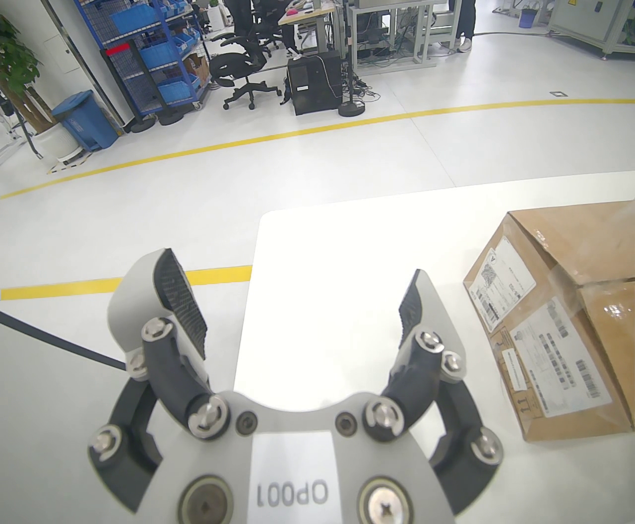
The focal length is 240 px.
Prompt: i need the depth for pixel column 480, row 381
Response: Approximately 0.311 meters

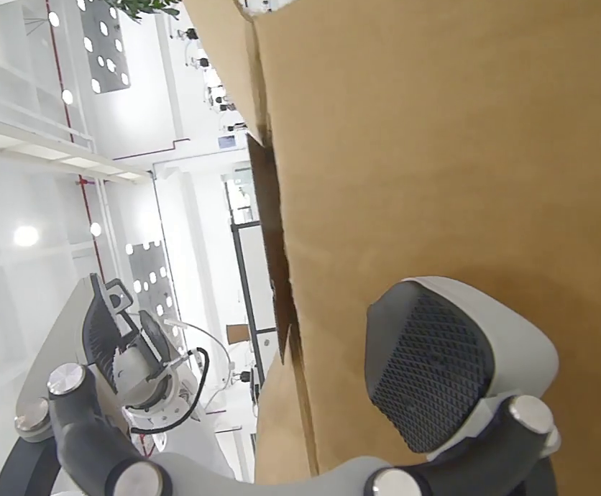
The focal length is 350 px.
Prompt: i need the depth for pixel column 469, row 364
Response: Approximately 0.075 meters

